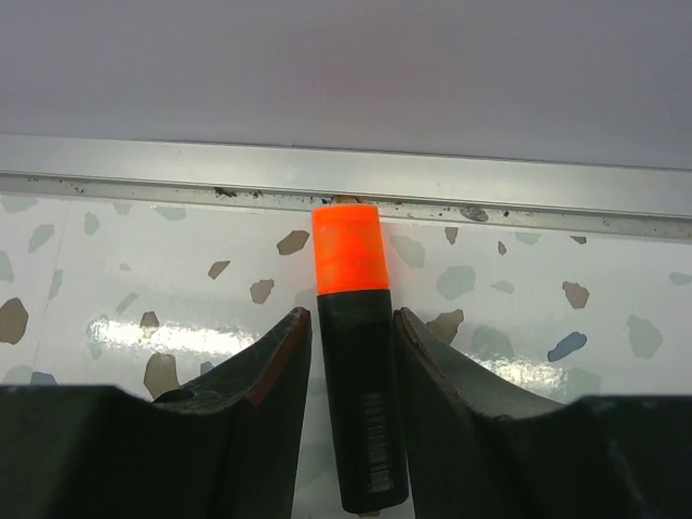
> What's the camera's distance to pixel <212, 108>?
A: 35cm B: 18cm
B
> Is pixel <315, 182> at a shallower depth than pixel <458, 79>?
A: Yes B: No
B
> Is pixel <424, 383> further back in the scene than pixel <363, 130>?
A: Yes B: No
B
